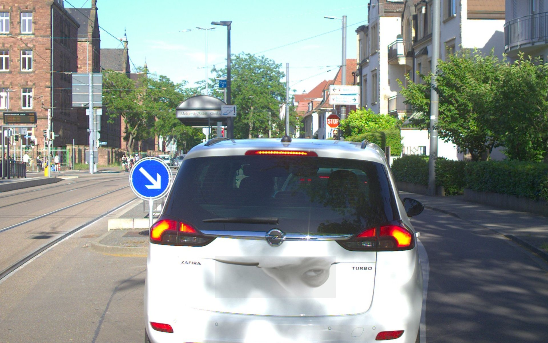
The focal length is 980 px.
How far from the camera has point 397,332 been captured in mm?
5752

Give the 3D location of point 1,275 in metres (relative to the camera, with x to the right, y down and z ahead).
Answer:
(-3.41, 1.34, 12.31)

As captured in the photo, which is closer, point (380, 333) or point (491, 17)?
point (380, 333)

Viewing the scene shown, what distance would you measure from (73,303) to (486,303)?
4.36 m

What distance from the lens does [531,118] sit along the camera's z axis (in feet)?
93.4

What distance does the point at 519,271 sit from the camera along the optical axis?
13.5m

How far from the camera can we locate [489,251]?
16205 millimetres

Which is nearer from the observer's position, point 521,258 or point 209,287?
point 209,287

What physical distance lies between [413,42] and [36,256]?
5427cm

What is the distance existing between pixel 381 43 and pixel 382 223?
6562 cm

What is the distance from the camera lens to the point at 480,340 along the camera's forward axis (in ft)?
27.3

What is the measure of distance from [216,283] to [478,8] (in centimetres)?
4589

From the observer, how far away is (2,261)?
45.3 feet

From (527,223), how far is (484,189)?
25.2 ft

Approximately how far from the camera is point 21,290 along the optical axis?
36.0ft

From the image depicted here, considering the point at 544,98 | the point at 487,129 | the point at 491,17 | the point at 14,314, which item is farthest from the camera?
the point at 491,17

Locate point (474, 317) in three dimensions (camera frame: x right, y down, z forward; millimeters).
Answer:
(1998, 1468, 9667)

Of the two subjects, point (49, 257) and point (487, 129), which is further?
point (487, 129)

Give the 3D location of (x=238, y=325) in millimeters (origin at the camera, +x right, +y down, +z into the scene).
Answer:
(-202, 926, 5783)

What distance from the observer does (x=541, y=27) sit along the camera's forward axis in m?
38.0

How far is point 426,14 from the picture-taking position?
62512 mm

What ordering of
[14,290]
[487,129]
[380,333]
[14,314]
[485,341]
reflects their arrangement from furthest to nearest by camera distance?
[487,129] > [14,290] > [14,314] > [485,341] > [380,333]

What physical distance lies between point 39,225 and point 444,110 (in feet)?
58.5
